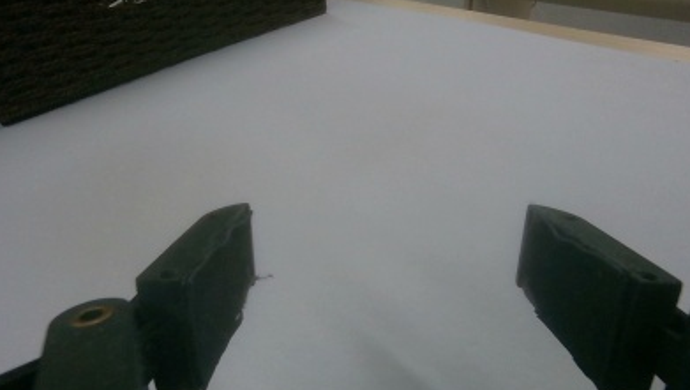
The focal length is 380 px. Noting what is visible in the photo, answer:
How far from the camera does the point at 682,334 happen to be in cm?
6.2

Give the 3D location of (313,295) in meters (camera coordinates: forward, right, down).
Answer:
(0.178, -0.015, 0.047)

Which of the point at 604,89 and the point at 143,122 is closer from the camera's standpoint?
the point at 604,89

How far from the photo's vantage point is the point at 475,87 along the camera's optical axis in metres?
0.32

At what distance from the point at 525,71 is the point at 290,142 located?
0.21m

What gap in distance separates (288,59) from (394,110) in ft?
0.52

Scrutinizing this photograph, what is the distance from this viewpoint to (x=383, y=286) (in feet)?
0.58

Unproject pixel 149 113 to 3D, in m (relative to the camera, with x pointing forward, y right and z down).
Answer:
(0.334, -0.169, -0.070)

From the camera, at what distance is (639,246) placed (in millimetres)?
178

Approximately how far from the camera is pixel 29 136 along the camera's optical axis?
0.32 m

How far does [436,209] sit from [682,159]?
15.1 centimetres

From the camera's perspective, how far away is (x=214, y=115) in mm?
322

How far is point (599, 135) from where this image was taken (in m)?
0.25

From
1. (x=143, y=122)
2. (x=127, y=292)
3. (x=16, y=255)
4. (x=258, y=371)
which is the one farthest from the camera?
(x=143, y=122)

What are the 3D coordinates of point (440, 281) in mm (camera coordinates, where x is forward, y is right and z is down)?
(176, 44, 40)

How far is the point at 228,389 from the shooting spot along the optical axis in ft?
0.49

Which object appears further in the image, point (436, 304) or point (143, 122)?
point (143, 122)

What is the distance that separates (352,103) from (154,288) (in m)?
0.27

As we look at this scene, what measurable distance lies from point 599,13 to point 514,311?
170.3 cm

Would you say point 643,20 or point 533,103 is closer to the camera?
point 533,103

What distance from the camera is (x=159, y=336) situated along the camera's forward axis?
67 millimetres

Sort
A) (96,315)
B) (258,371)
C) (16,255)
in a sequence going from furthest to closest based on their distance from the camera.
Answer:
1. (16,255)
2. (258,371)
3. (96,315)

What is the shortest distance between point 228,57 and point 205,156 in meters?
0.19
